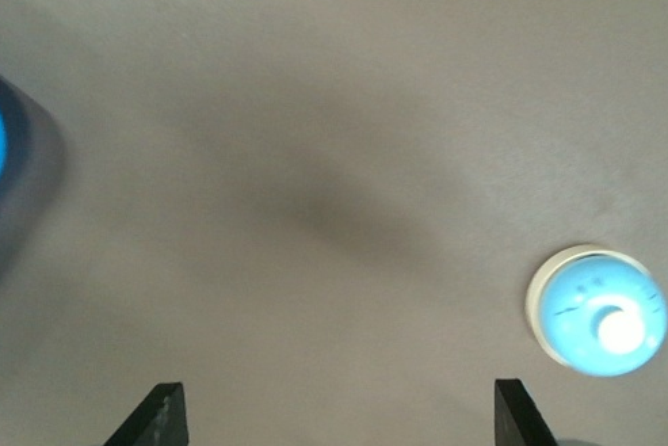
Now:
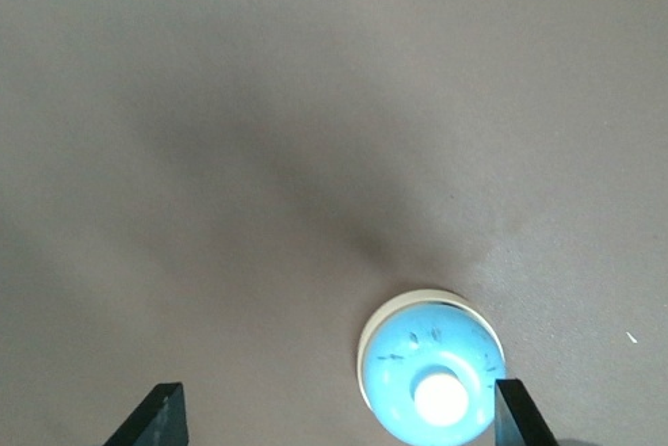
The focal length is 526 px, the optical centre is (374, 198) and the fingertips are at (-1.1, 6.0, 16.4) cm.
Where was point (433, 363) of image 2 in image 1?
[604, 305]
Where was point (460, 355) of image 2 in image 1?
[622, 294]
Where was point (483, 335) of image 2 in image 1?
[635, 272]
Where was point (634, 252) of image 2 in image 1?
out of view
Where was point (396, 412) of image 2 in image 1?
[582, 351]
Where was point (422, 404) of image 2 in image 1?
[605, 339]
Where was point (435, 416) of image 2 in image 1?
[618, 346]
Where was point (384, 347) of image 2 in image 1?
[557, 303]
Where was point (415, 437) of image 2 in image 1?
[603, 367]
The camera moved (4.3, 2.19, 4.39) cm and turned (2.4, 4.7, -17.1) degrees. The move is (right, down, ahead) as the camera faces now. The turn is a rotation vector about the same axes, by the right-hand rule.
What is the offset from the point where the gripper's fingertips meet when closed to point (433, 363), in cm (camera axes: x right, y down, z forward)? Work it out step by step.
Match in image 1: (604, 305)
Lens distortion: small
Corrected for the turn = (604, 305) rotated by (-2.4, -4.7, 17.1) degrees = (514, 380)
Shift in x = 514 − 433 = 81 px
Pixels from centre = 514 − 374 = 140 px
Depth = (focal length × move right − pixels from centre × move ahead) / shift = (526 × 4.3 − 140 × 4.39) / 81 = (2261.8 − 614.6) / 81 = 1647.2 / 81 = 20.3 cm
Right of the camera = (x − centre x) × depth / focal length = (433 − 374) × 20.3 / 526 = 2.3 cm
Down from the camera = (y − centre y) × depth / focal length = (363 − 198) × 20.3 / 526 = 6.4 cm
From the fingertips = (right, down, depth) − fingertips = (2.3, 6.4, 20.3) − (-1.1, 6.0, 16.4) = (3.4, 0.4, 3.9) cm
If I closed now, would that point be between the fingertips? no
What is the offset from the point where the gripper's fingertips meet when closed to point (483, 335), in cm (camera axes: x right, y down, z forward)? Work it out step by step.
Match in image 1: (635, 272)
Lens distortion: small
Corrected for the turn = (635, 272) rotated by (-2.4, -4.7, 17.1) degrees = (551, 357)
Shift in x = 551 − 483 = 68 px
Pixels from centre = 551 − 374 = 177 px
Depth = (focal length × move right − pixels from centre × move ahead) / shift = (526 × 4.3 − 177 × 4.39) / 68 = (2261.8 − 777.03) / 68 = 1484.77 / 68 = 21.8 cm
Right of the camera = (x − centre x) × depth / focal length = (483 − 374) × 21.8 / 526 = 4.5 cm
Down from the camera = (y − centre y) × depth / focal length = (335 − 198) × 21.8 / 526 = 5.7 cm
From the fingertips = (right, down, depth) − fingertips = (4.5, 5.7, 21.8) − (-1.1, 6.0, 16.4) = (5.6, -0.3, 5.4) cm
If I closed now, would that point be between the fingertips? no
